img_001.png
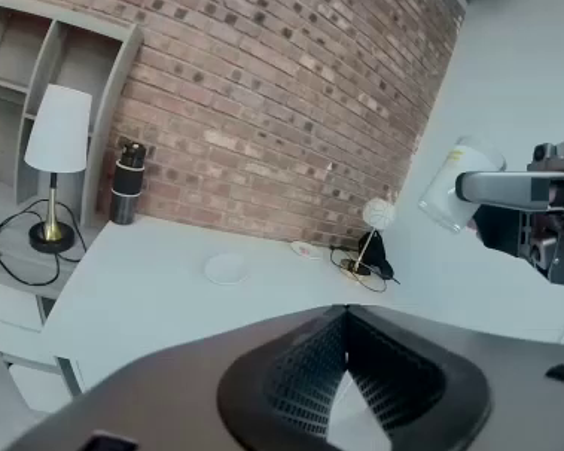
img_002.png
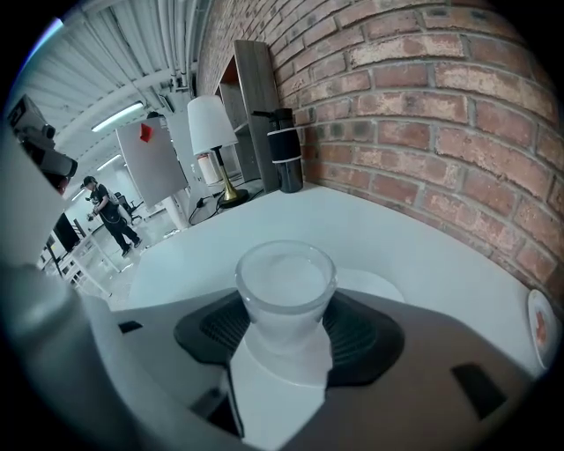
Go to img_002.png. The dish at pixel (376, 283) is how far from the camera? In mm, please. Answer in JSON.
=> {"value_mm": 132}
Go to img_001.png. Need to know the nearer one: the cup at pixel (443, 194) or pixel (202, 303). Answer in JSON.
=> {"value": "cup at pixel (443, 194)"}
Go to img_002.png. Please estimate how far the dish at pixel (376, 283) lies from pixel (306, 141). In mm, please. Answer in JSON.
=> {"value_mm": 446}
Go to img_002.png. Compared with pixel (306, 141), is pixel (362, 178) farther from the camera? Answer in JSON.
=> {"value": false}
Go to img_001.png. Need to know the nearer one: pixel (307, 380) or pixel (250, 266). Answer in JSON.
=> {"value": "pixel (307, 380)"}
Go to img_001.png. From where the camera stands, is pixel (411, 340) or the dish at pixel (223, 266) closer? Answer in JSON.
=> {"value": "pixel (411, 340)"}
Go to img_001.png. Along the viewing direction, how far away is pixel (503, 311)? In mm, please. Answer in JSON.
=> {"value_mm": 626}
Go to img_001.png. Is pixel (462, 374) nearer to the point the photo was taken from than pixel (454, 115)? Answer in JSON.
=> {"value": true}
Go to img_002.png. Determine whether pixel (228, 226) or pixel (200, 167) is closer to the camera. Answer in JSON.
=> {"value": "pixel (228, 226)"}
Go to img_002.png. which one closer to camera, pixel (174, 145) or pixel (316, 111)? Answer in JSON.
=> {"value": "pixel (316, 111)"}
